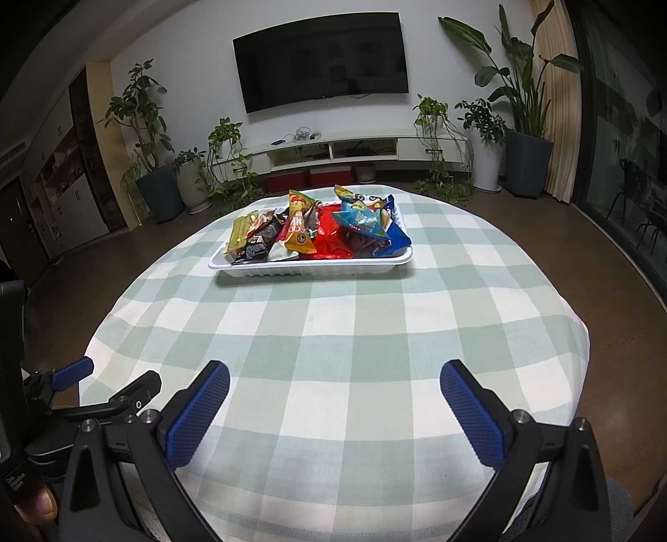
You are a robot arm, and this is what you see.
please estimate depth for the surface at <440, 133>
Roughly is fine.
About 1.57 m
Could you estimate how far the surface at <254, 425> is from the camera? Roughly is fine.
About 0.19 m
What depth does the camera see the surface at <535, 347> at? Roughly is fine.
About 0.20 m
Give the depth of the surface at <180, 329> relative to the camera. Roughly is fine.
About 0.29 m
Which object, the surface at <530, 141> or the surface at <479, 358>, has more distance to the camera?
The surface at <530, 141>
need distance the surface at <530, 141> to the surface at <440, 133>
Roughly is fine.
About 0.75 m
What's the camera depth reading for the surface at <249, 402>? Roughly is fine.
About 0.21 m
